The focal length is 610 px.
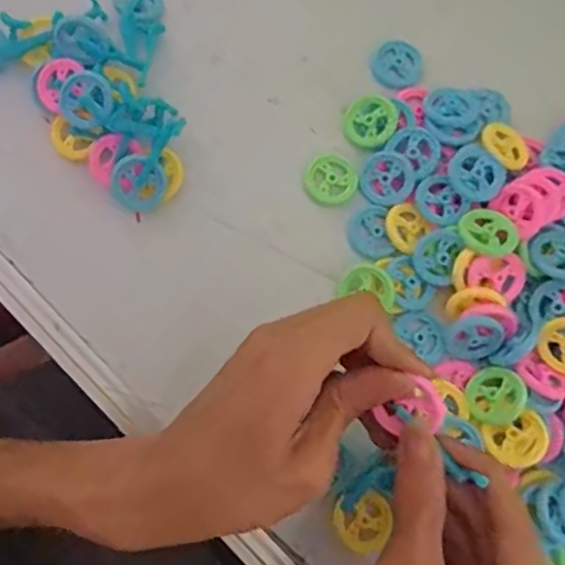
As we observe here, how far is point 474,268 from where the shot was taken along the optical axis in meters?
0.33

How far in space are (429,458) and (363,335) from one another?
0.06m

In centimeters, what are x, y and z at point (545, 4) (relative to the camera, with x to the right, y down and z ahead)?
(16.3, -17.5, 39.0)

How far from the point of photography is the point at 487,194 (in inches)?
13.28

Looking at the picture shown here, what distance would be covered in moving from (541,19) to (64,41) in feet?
0.96

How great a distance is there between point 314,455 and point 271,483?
0.02 m

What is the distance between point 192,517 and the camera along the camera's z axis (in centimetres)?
23.6

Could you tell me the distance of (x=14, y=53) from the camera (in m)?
0.33

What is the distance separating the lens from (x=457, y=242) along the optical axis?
1.086 ft

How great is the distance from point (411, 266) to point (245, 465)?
15.3cm

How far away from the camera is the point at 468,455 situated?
10.40 inches

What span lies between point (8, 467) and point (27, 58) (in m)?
0.22

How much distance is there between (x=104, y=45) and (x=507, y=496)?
0.29m

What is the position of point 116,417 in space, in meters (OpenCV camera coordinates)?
(-0.090, 0.071, 0.324)

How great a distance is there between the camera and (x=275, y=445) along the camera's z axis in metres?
0.24

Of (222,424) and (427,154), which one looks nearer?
(222,424)

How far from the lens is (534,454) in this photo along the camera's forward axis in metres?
0.32

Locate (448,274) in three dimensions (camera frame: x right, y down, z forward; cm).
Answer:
(8.5, -0.5, 33.3)

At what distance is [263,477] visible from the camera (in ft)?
0.77
